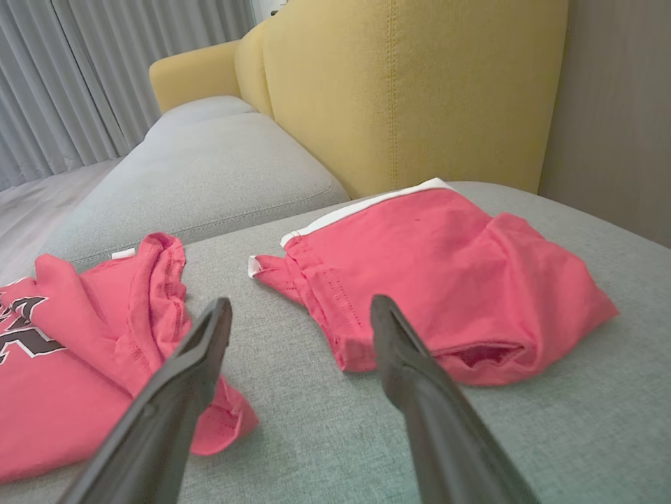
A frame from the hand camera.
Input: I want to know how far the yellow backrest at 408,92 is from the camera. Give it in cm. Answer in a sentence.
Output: From the viewpoint of this photo, the yellow backrest at 408,92 is 51.7cm away.
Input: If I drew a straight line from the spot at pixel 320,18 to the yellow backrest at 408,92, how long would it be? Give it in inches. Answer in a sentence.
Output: The spot at pixel 320,18 and the yellow backrest at 408,92 are 11.5in apart.
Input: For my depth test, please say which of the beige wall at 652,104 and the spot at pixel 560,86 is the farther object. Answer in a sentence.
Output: Given the beige wall at 652,104 and the spot at pixel 560,86, the farther one from the lens is the spot at pixel 560,86.
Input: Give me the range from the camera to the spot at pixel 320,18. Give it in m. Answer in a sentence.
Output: The camera is separated from the spot at pixel 320,18 by 0.671m.
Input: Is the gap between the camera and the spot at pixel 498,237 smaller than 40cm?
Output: Yes.
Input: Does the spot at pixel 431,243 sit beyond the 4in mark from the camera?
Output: Yes.
